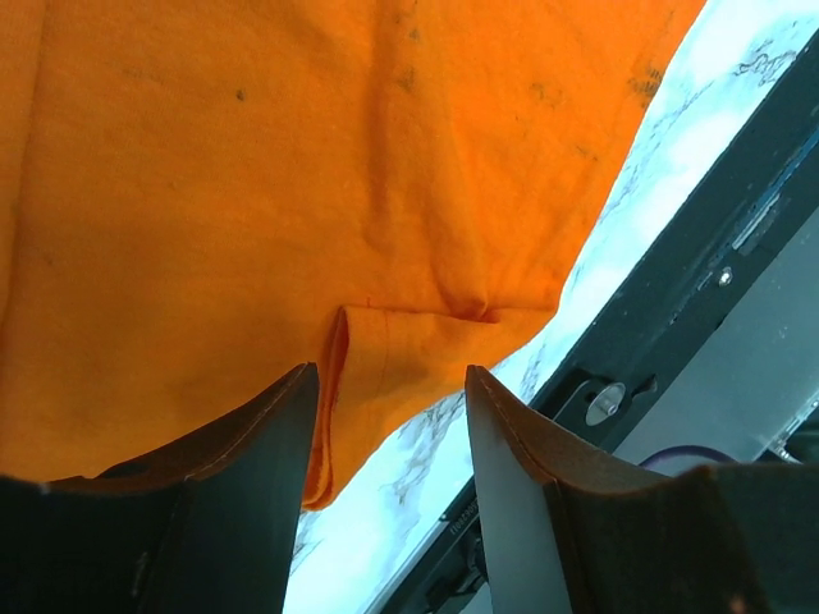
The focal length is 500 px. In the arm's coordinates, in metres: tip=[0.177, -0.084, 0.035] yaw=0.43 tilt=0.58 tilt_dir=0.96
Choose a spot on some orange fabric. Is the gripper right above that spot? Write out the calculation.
Orange fabric: at (356, 186)
Where the gripper would land: (373, 353)
Gap right in the picture ≈ 0.001 m
Gap up in the picture ≈ 0.052 m
Picture right, in the arm's axes = (cos(yaw), sin(yaw)) = (cos(0.43), sin(0.43)) = (0.909, 0.417)
Picture up, in the arm's axes = (-sin(yaw), cos(yaw)) = (-0.417, 0.909)
Move = gap right × picture right + gap up × picture up = 0.001 × (0.909, 0.417) + 0.052 × (-0.417, 0.909) = (-0.021, 0.048) m
New position = tip + move = (0.177, -0.084) + (-0.021, 0.048) = (0.156, -0.036) m
Distance to move = √((-0.021)² + 0.048²) = 0.052 m
Lined up (within 0.02 m)? 0.052 ≥ 0.02, so no
